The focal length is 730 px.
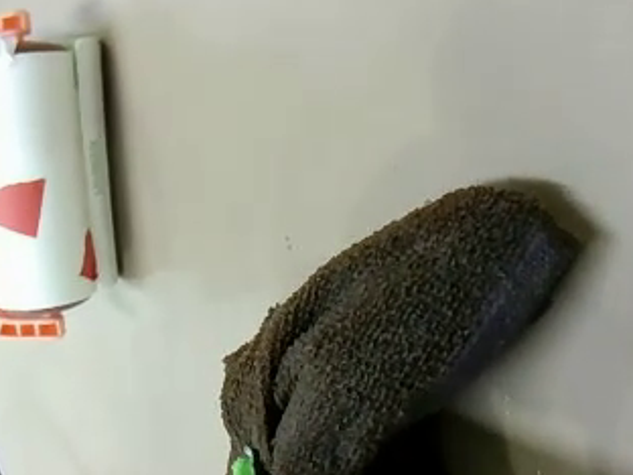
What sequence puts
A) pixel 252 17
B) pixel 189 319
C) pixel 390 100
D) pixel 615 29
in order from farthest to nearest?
1. pixel 189 319
2. pixel 252 17
3. pixel 390 100
4. pixel 615 29

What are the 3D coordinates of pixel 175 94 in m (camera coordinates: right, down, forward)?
(-0.049, -0.051, 0.257)

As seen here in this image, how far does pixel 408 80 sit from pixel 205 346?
0.465 ft

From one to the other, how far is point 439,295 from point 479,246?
11mm

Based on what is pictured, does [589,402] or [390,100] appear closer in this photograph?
[589,402]

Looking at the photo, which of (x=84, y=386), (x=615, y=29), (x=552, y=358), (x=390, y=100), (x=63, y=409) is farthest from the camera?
(x=63, y=409)

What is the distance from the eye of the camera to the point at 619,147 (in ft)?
0.416

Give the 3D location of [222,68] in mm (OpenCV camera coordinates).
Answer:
(-29, -54, 229)

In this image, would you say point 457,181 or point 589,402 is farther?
point 457,181

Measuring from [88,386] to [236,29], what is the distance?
25.8 cm

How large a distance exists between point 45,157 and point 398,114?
0.170m

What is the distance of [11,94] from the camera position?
0.274 metres

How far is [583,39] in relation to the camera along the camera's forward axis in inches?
5.06

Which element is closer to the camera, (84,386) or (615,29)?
(615,29)

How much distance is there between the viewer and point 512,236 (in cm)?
12.7

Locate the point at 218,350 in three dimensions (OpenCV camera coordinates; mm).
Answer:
(-35, 40, 261)

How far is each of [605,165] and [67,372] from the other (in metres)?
0.373

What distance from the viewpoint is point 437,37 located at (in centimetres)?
15.8

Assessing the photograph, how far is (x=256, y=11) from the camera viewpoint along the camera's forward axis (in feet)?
0.687

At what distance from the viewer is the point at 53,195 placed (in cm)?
28.9

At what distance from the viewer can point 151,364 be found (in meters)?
0.318

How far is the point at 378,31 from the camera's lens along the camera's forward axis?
17.2 centimetres
